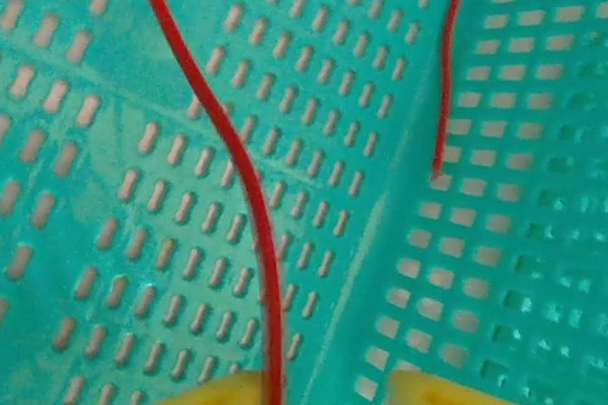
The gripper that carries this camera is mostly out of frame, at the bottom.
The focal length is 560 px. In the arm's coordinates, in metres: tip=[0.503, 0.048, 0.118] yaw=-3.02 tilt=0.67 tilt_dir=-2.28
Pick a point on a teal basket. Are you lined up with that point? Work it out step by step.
Teal basket: at (58, 262)
Spot straight below the gripper: (180, 304)
Gap right in the picture ≈ -0.033 m
Gap up in the picture ≈ 0.016 m
Picture right, in the arm's axes = (cos(yaw), sin(yaw)) = (cos(-3.02), sin(-3.02)) = (-0.993, -0.121)
Picture up, in the arm's axes = (-sin(yaw), cos(yaw)) = (0.121, -0.993)
Move = gap right × picture right + gap up × picture up = -0.033 × (-0.993, -0.121) + 0.016 × (0.121, -0.993) = (0.035, -0.012) m
Goal = tip + move = (0.503, 0.048) + (0.035, -0.012) = (0.538, 0.036) m
Distance to move = √(0.035² + (-0.012)²) = 0.037 m
Lined up (within 0.02 m)? 0.037 ≥ 0.02, so no
